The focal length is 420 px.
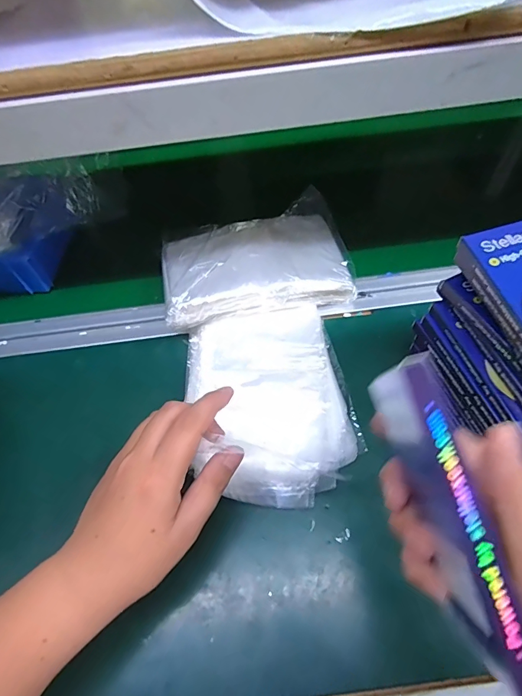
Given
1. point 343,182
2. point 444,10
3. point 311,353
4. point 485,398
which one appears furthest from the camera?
point 343,182

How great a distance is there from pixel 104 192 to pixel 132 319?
18.7cm

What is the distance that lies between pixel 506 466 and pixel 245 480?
20.7cm

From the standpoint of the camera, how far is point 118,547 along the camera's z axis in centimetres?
23.4

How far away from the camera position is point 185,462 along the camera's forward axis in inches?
9.83

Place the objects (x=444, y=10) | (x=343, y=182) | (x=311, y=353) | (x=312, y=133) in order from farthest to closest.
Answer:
(x=343, y=182) > (x=312, y=133) > (x=311, y=353) > (x=444, y=10)

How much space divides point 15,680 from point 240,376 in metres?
0.237

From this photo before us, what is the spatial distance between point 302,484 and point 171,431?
0.411ft

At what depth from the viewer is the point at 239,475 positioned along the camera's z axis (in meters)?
0.330

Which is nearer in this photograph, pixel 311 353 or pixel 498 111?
pixel 311 353

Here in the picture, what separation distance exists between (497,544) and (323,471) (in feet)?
0.584

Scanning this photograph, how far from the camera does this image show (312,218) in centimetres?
46.3

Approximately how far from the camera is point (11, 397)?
0.393 metres

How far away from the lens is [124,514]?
9.31 inches

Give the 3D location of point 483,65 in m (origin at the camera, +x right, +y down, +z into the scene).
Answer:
(0.148, -0.187, 0.276)

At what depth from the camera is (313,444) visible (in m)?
0.339

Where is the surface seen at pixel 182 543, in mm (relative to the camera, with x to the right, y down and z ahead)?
(-48, 118, 252)

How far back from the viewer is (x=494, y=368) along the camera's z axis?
0.295 metres

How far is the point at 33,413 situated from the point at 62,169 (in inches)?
9.02

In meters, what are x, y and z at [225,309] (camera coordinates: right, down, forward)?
(-0.033, -0.036, 0.395)

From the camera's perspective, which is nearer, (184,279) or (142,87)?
(142,87)

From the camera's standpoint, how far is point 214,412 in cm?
26.8

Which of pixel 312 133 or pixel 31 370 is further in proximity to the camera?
pixel 312 133
